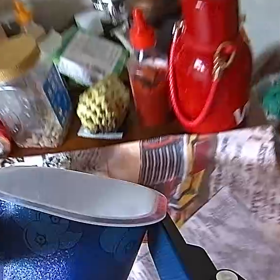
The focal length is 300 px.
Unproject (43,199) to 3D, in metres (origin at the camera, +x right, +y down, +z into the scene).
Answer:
(-0.030, 0.019, 0.092)

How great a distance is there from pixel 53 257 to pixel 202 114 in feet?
0.957

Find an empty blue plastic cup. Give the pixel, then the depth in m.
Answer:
[65,250], 0.091 m

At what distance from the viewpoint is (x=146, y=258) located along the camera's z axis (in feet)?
1.063

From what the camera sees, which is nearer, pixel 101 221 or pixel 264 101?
pixel 101 221

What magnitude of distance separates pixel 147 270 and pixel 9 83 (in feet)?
0.961

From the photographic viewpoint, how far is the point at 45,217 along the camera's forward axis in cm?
9.1

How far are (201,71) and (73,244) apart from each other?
0.284 m

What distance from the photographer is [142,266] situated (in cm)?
31.9

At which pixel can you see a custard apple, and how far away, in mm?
(105, 107), 422 mm

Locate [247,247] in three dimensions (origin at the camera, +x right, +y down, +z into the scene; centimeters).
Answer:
(12.7, 11.8, 31.4)

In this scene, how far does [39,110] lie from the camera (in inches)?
16.64

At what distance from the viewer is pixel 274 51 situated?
0.720 metres

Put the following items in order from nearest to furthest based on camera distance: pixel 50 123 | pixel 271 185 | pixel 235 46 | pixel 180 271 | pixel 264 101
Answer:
pixel 180 271
pixel 235 46
pixel 271 185
pixel 50 123
pixel 264 101

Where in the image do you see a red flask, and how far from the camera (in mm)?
(208, 63), 324 mm

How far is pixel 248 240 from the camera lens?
1.047ft

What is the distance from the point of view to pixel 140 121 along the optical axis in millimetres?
456

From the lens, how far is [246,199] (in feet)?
1.161

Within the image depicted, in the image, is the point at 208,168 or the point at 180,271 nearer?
the point at 180,271

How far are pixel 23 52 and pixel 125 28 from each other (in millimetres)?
242
